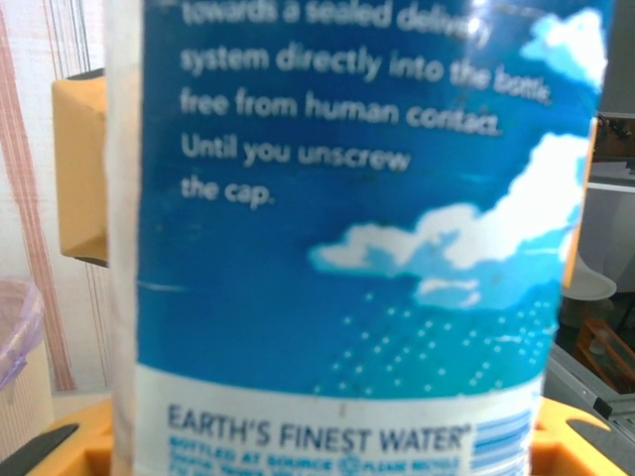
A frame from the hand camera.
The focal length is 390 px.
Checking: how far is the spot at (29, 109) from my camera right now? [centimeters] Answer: Approximately 57.7 centimeters.
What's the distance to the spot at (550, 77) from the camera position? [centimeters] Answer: Approximately 5.1 centimeters.
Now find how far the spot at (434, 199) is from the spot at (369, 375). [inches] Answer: Approximately 1.0 inches.
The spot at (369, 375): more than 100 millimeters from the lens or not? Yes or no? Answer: No.
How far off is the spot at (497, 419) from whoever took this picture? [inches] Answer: Approximately 2.2 inches.
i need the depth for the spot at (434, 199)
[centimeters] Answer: Approximately 5.0 centimeters.
